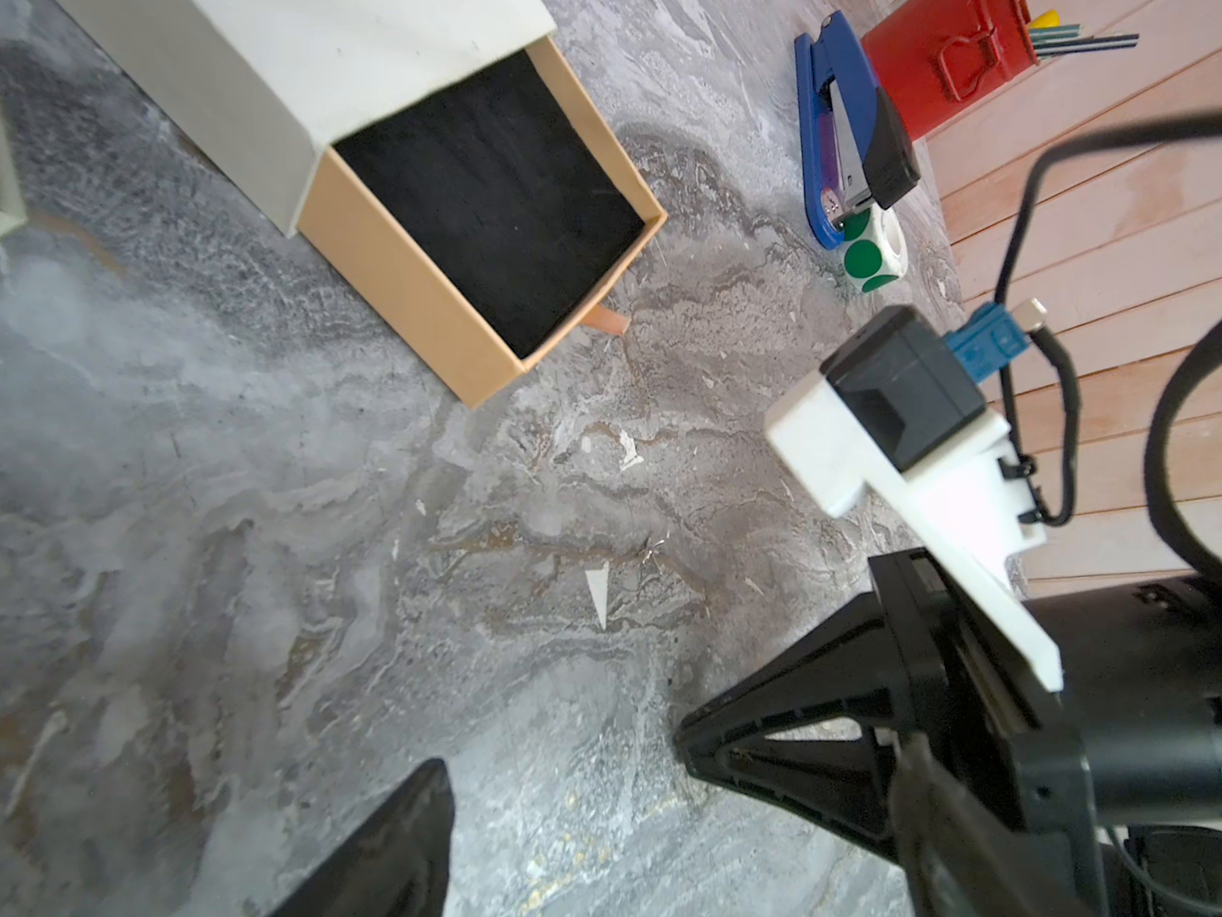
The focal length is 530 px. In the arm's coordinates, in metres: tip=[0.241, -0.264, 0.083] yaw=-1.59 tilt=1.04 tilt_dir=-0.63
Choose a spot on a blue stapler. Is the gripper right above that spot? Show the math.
Blue stapler: at (858, 149)
Going straight down, the gripper lands at: (492, 735)
Error right in the picture ≈ 0.180 m
Error up in the picture ≈ 0.294 m
Picture right, in the arm's axes = (cos(yaw), sin(yaw)) = (cos(-1.59), sin(-1.59)) = (-0.019, -1.000)
Picture up, in the arm's axes = (-sin(yaw), cos(yaw)) = (1.000, -0.019)
Move = error right * picture right + error up * picture up = 0.180 * (-0.019, -1.000) + 0.294 * (1.000, -0.019) = (0.291, -0.186) m
Goal = tip + move = (0.241, -0.264) + (0.291, -0.186) = (0.532, -0.450) m
Length of the move = sqrt(0.291^2 + (-0.186)^2) = 0.345 m
Lined up (within 0.02 m)? 0.345 >= 0.02, so no
